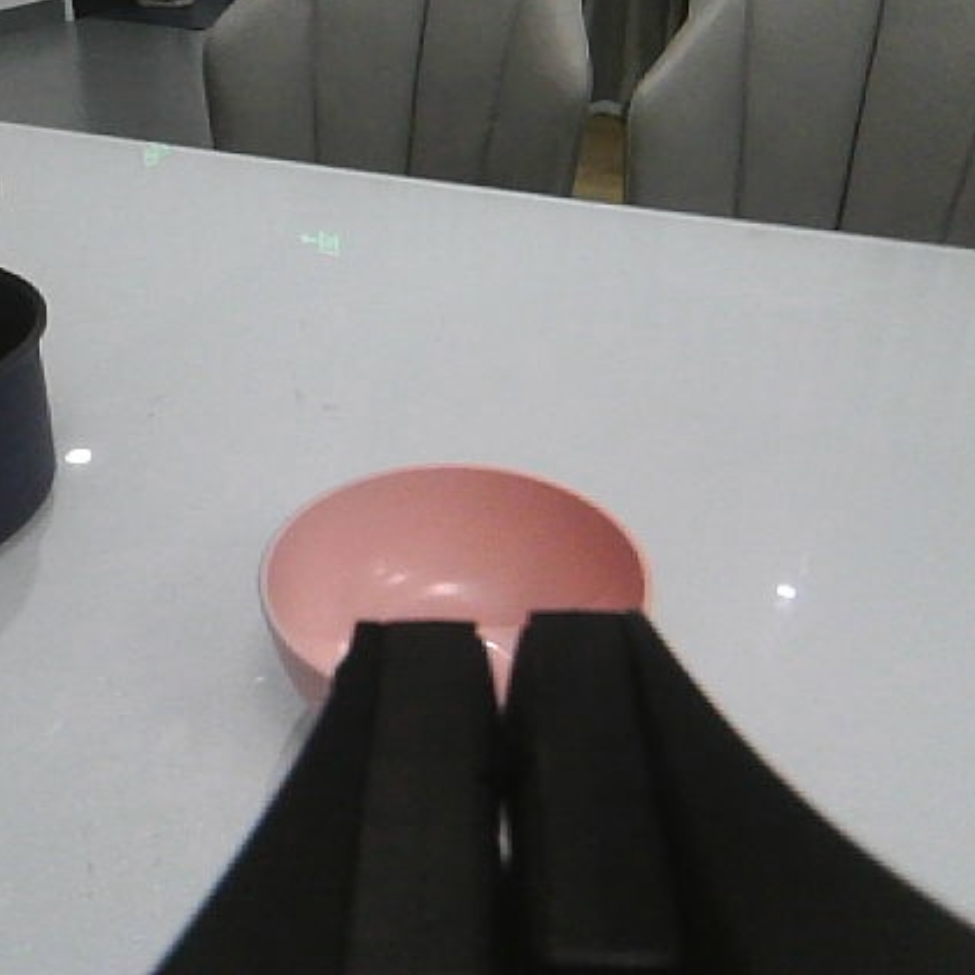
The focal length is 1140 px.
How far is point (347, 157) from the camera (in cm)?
136.2
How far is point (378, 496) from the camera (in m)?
0.443
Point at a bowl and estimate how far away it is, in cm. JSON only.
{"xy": [452, 559], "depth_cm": 45.3}
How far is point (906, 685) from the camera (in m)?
0.431
